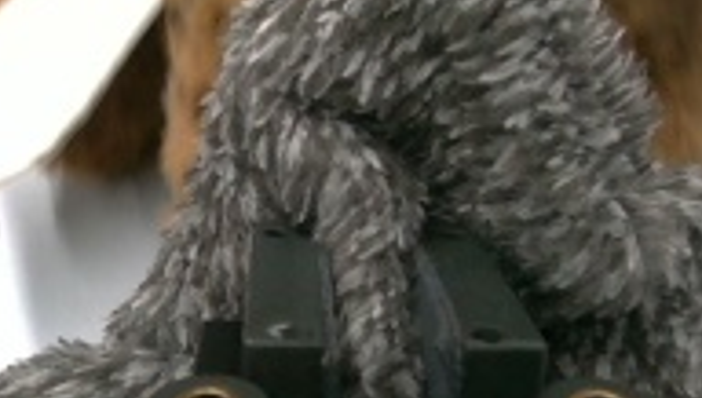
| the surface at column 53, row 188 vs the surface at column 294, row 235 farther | the surface at column 53, row 188 |
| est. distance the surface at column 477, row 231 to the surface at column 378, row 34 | 1 inch |
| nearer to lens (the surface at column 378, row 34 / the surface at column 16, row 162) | the surface at column 378, row 34 |
